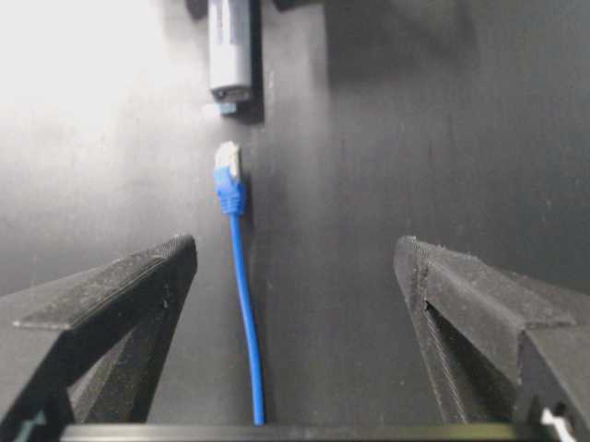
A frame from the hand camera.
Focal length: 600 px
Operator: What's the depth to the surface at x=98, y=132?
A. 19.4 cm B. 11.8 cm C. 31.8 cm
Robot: C.
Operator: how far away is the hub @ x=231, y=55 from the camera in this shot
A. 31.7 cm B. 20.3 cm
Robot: A.
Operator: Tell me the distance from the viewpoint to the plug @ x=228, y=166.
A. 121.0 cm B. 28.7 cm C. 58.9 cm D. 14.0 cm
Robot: B.
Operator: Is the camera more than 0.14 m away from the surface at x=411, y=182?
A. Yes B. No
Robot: A.
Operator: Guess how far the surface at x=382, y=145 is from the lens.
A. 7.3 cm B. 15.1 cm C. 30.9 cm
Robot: C.
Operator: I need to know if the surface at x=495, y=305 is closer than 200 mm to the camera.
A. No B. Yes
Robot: B.
